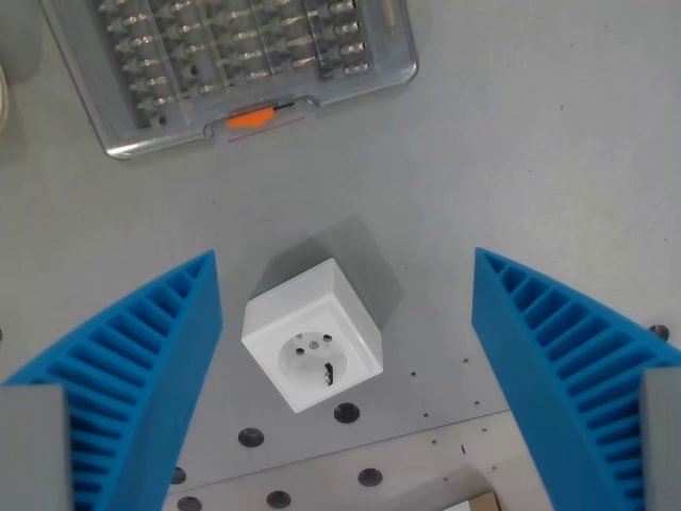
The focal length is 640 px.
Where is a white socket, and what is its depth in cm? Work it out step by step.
Location: (311, 334)
Edges: (283, 283), (339, 390)
Size in pixels = √((339 − 283)² + (390 − 283)²) = 121 px
Real size ≈ 7.2 cm
Depth = focal length × real size / size in pixels = 640 × 7.2 / 121 = 38.1 cm
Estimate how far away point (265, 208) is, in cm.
37.7
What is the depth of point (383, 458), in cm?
46.2
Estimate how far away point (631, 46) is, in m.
0.341
